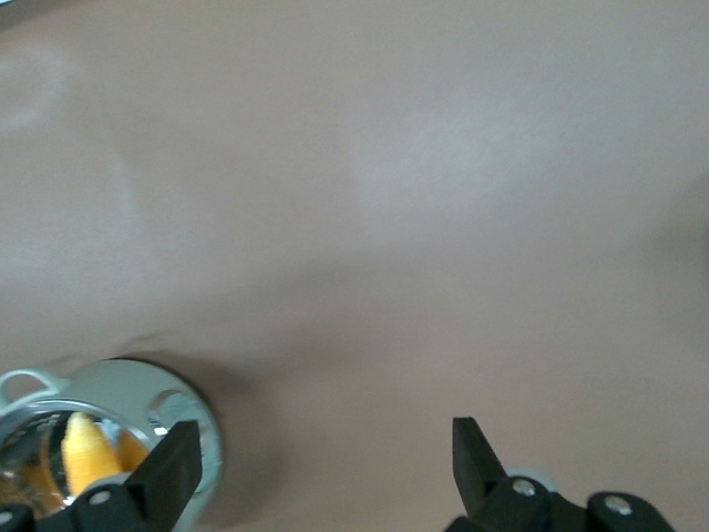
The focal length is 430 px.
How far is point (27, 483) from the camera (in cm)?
50.2
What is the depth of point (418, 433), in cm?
55.6
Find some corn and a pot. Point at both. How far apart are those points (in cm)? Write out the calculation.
Corn: pixel (83, 454), depth ≈ 45.7 cm
Pot: pixel (166, 416), depth ≈ 46.8 cm
Difference across the image ≈ 9.4 cm
Depth difference = 46.8 - 45.7 = 1.1 cm
Straight-line distance = √(difference across the image² + depth difference²) = √(9.4² + 1.1²) = 9.5 cm
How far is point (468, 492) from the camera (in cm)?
13.1
